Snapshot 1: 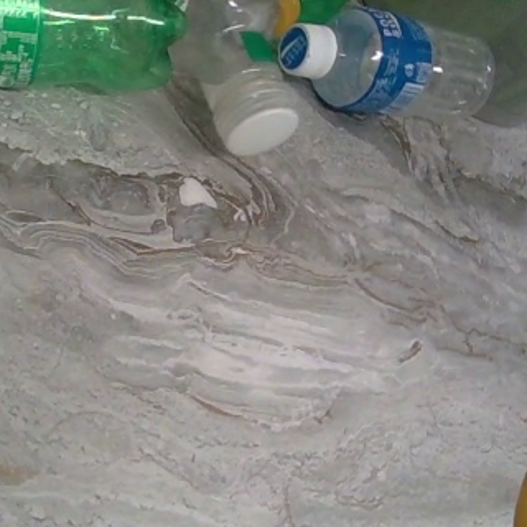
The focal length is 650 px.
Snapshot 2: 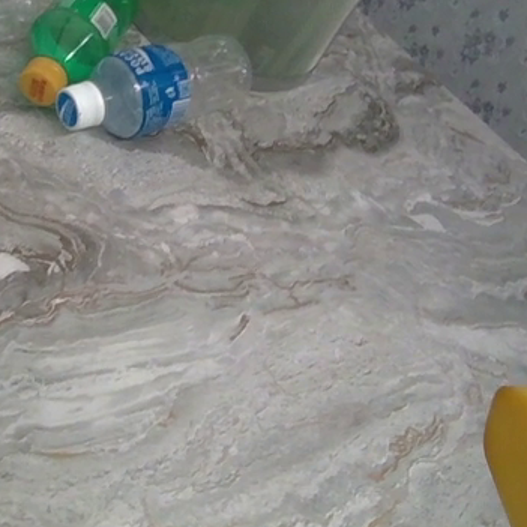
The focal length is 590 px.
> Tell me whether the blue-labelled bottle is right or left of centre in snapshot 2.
left
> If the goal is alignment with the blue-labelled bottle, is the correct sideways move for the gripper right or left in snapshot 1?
right
